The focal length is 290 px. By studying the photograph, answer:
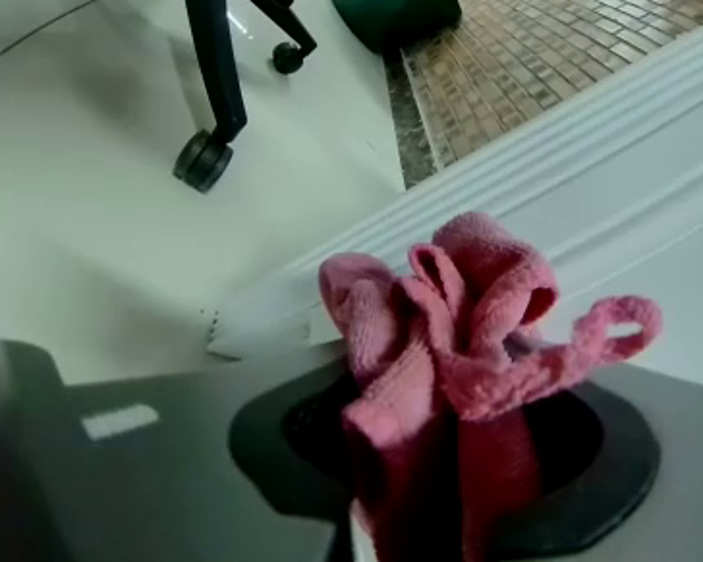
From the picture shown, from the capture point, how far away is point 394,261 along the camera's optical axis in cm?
16.3

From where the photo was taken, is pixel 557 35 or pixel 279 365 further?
pixel 557 35

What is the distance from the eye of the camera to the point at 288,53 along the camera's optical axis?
20.19 inches

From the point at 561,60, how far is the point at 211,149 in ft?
3.26

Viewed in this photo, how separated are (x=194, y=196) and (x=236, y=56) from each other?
1.096ft

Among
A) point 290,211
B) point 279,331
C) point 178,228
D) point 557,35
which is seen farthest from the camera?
point 557,35

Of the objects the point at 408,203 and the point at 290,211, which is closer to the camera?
the point at 408,203

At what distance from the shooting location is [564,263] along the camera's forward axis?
9.7 centimetres

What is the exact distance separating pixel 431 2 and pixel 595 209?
1.52 meters

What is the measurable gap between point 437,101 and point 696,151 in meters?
1.09

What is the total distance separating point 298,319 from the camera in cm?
21.9

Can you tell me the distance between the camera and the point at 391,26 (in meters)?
1.09

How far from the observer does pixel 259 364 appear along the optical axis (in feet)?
0.29

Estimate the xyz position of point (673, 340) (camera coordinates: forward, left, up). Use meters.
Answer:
(0.065, -0.105, -0.031)

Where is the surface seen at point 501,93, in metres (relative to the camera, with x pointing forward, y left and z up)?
(0.714, -0.463, 0.594)

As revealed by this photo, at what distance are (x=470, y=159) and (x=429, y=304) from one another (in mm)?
103

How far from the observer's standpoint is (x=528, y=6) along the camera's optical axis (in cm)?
72.2

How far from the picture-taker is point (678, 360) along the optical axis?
0.06m

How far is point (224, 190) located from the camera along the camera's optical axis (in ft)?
1.25

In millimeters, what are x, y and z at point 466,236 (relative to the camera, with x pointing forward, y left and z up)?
(100, -41, 15)

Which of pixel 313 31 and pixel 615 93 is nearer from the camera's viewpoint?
pixel 615 93

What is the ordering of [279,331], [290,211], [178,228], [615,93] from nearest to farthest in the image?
1. [615,93]
2. [279,331]
3. [178,228]
4. [290,211]

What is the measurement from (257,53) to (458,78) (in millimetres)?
791
